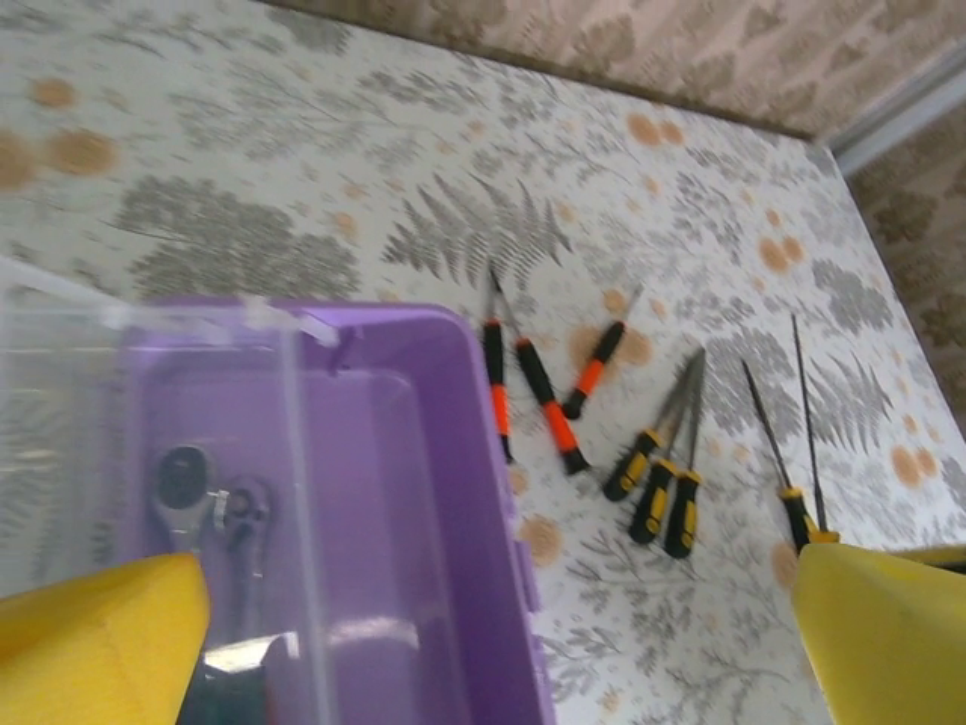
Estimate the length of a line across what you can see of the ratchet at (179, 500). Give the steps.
Real size ~ 2.6 cm
Opposite edges: (151, 500), (213, 500)
Size in the image = 213 - 151 = 62 px
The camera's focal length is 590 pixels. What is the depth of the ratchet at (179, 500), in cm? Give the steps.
Depth = focal length * real size / size in the image = 590 * 2.6 / 62 = 24.7 cm
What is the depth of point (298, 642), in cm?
27.2
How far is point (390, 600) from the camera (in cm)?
29.9
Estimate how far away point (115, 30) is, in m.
0.35
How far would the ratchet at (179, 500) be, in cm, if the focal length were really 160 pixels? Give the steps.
Depth = focal length * real size / size in the image = 160 * 2.6 / 62 = 6.7 cm
